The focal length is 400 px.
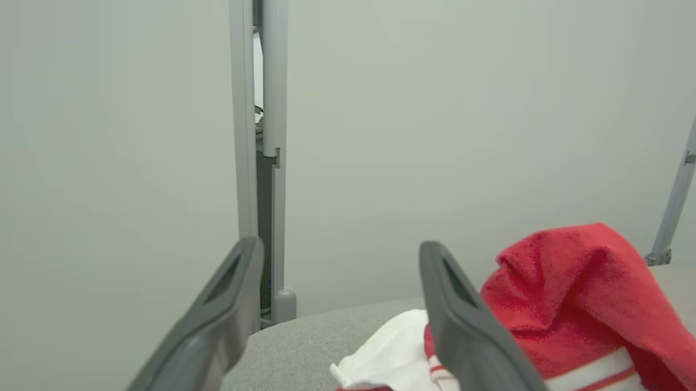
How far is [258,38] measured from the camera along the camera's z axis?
0.588 meters

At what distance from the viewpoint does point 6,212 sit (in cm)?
51.1

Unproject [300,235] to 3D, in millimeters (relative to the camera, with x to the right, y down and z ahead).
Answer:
(-84, 70, 694)

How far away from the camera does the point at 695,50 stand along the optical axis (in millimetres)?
946

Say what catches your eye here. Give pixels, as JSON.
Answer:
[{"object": "clothing", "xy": [577, 348]}]

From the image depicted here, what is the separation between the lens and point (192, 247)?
620 mm

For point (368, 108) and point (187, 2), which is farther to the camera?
point (368, 108)

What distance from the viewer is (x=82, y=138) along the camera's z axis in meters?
0.526

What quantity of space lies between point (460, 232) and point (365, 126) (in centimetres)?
31.6

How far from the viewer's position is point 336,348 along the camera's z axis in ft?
1.252

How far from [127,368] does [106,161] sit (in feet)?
1.126

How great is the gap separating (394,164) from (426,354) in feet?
1.622

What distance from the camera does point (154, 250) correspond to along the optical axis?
23.58 inches

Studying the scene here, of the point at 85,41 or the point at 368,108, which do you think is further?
the point at 368,108

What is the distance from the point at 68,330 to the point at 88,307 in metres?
0.048

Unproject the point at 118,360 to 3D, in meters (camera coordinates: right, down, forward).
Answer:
(-0.372, 0.267, 0.618)

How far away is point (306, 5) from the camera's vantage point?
0.597m

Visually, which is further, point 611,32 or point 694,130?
point 694,130
